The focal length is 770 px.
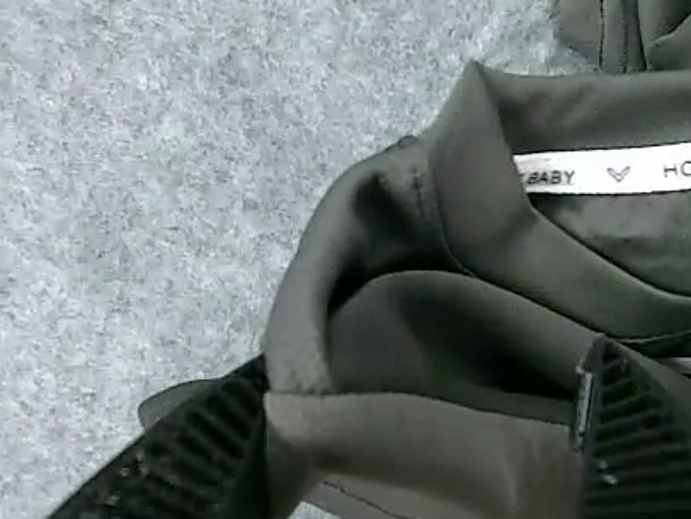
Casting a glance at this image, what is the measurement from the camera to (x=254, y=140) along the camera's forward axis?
0.730 ft

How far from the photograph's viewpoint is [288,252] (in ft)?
0.728

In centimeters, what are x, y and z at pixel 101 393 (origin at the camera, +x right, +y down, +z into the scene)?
(-7.1, 3.9, 22.7)

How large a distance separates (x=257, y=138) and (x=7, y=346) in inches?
3.77

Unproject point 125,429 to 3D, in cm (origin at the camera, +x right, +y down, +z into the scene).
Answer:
(-6.4, 4.9, 22.6)

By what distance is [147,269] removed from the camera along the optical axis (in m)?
0.226

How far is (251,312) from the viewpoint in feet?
0.731

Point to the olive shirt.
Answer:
(421, 397)

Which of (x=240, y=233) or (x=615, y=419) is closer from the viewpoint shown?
(x=615, y=419)

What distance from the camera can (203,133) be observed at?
8.82 inches

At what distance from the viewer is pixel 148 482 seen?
0.095 metres

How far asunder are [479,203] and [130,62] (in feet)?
0.400

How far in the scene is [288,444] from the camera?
0.368 ft

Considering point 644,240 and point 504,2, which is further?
point 504,2

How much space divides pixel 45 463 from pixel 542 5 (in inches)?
7.63

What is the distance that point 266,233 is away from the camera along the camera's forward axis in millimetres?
223

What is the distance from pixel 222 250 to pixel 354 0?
0.081m
